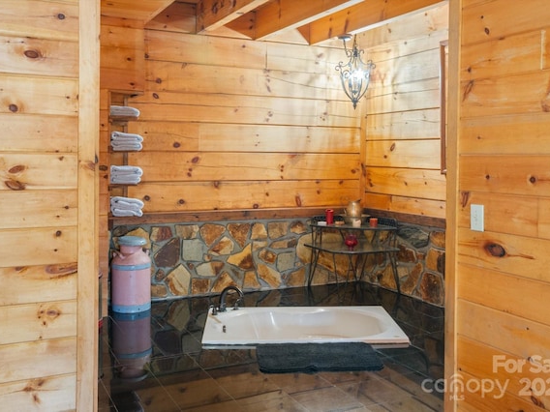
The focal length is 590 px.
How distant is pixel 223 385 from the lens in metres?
3.29

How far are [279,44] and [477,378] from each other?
398 centimetres

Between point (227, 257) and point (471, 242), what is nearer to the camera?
point (471, 242)

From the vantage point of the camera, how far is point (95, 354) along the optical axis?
89.6 inches

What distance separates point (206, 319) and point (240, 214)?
1269mm

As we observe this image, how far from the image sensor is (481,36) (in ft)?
7.43

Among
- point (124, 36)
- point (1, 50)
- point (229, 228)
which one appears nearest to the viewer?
point (1, 50)

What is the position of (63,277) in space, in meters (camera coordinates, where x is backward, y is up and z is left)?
(-2.22, -0.26, 0.79)

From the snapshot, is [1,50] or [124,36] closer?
[1,50]

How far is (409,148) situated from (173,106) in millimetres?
2141

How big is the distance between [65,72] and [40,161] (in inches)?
13.3

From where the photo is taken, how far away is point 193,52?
17.2ft

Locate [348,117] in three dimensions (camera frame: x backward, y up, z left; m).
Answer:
(-5.94, 0.89, -0.74)

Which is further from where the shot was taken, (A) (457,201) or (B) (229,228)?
(B) (229,228)

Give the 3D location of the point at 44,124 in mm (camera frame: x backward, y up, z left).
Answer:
(-2150, 295, 834)

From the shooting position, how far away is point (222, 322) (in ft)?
14.5

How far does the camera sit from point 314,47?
5.71 meters

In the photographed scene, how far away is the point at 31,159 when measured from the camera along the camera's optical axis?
7.03 ft

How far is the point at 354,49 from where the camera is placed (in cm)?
546

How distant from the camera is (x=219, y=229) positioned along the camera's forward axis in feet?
17.8

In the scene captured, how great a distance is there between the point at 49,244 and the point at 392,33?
4.04 meters

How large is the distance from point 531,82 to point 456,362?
115cm

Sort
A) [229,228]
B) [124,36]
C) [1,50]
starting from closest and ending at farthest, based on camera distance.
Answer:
1. [1,50]
2. [124,36]
3. [229,228]
